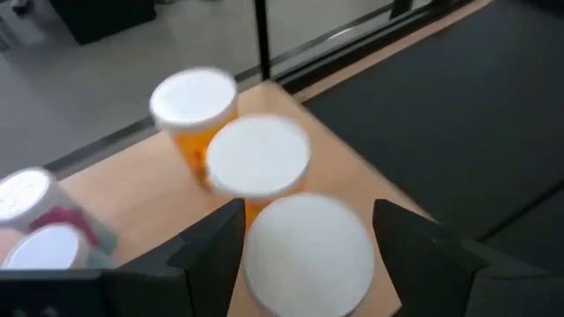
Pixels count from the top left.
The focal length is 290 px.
(1) Which vertical direction in the image takes the gripper toward the round cap located at column 257, row 158, down or up? Answer in JSON.
Solution: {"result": "up"}
(2) To put the white cap located at column 308, row 246 at the round cap located at column 257, row 158, which way in the frame must it move? Answer with up or down. Answer in JSON.
Solution: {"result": "up"}
(3) Is it true that advancing the gripper 2 in would make its fingertips overshoot the round cap located at column 257, row 158? Answer in JSON.
Solution: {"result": true}
(4) Would you say the round cap located at column 257, row 158 sits to the left of the gripper? Answer in JSON.
Solution: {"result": true}
